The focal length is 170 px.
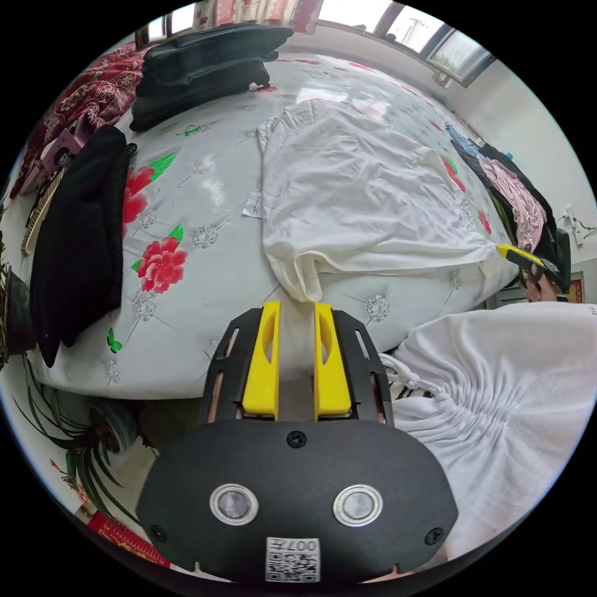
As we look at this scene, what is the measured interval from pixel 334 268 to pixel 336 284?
0.066 ft

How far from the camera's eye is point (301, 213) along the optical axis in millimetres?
218

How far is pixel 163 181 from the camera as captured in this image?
19.2 centimetres

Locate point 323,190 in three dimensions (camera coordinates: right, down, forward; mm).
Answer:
(34, -169, 229)

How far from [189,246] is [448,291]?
1.334 ft

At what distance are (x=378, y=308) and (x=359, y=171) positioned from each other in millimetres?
241

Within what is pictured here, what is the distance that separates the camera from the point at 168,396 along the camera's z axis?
0.181 metres

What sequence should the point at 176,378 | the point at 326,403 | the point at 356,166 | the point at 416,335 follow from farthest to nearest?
1. the point at 356,166
2. the point at 416,335
3. the point at 176,378
4. the point at 326,403

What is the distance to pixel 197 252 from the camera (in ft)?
0.630

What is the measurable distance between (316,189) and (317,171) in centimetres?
4.1

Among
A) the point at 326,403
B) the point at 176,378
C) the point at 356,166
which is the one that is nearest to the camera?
the point at 326,403

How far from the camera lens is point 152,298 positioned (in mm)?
174

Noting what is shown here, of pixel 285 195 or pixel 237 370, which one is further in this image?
pixel 285 195

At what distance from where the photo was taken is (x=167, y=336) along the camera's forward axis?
171mm

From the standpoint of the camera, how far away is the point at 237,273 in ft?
0.639

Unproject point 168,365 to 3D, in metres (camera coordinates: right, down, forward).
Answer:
(-0.160, 0.075, 0.169)

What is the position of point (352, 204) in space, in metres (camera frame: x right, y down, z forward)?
(0.078, -0.149, 0.233)

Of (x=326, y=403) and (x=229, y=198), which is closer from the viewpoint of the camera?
(x=326, y=403)

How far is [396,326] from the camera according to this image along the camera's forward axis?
217 mm

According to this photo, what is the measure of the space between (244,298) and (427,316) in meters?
0.264

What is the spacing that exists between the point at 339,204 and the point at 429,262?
176mm

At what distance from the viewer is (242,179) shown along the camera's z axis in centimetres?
21.3
